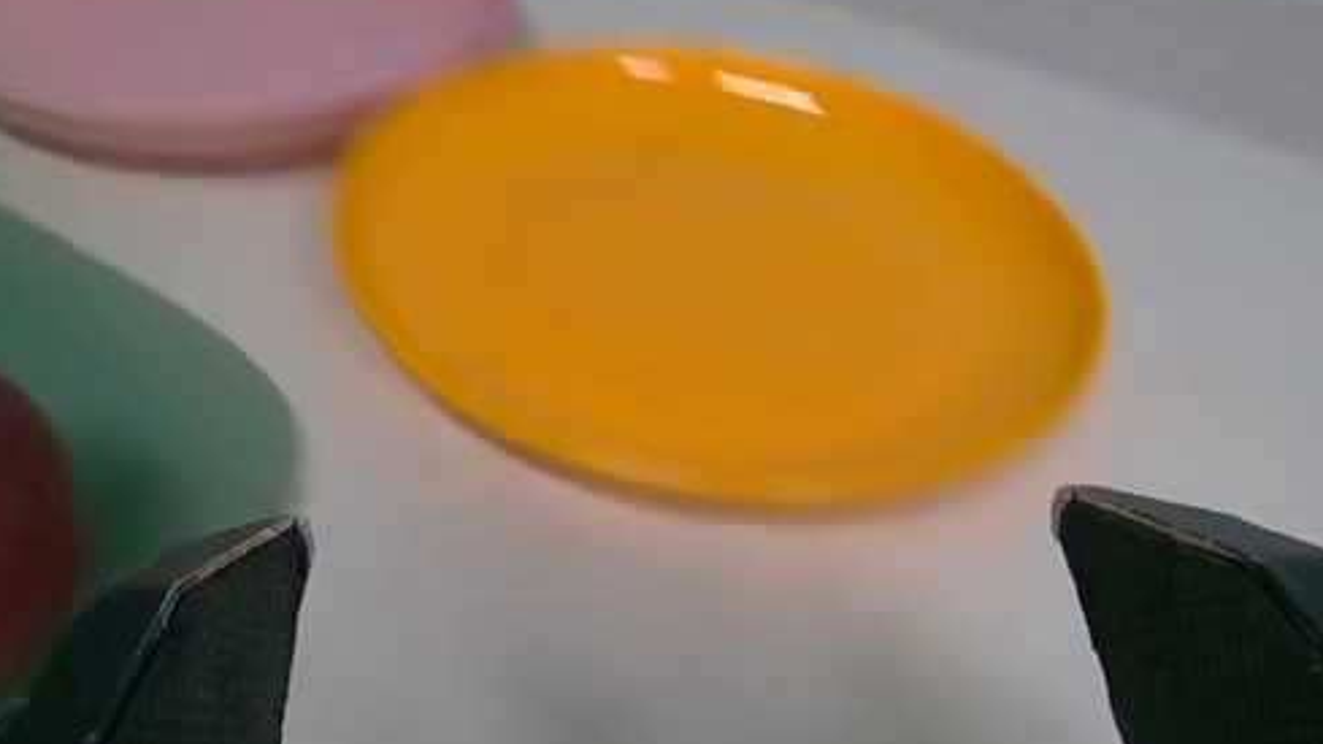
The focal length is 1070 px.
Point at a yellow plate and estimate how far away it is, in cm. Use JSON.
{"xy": [721, 277], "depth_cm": 30.3}
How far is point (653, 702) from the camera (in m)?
0.20
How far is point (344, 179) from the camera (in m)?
0.29
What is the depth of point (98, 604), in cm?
7.5
